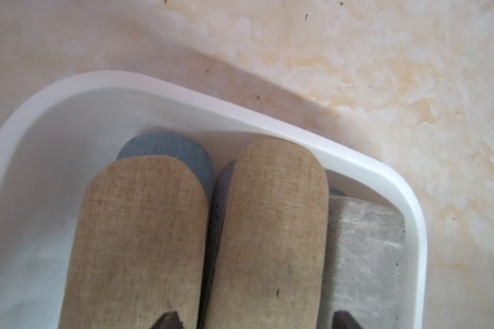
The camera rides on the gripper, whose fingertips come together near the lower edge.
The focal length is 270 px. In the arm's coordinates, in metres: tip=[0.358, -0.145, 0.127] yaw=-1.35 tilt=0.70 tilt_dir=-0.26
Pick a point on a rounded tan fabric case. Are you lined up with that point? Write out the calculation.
Rounded tan fabric case: at (273, 249)
Where the gripper would land if lowered vertically: (226, 299)
Error right in the image: about 0.024 m
Error up in the image: about 0.021 m
Image right, in the arm's axes = (cos(yaw), sin(yaw)) = (cos(-1.35), sin(-1.35)) = (0.219, -0.976)
Image up, in the arm's axes = (-sin(yaw), cos(yaw)) = (0.976, 0.219)
Move = error right * image right + error up * image up = 0.024 * (0.219, -0.976) + 0.021 * (0.976, 0.219) = (0.026, -0.019) m
Target = tip + move = (0.358, -0.145) + (0.026, -0.019) = (0.384, -0.164) m
Distance to move = sqrt(0.026^2 + (-0.019)^2) = 0.032 m
Lined up (within 0.02 m)? 0.032 >= 0.02, so no
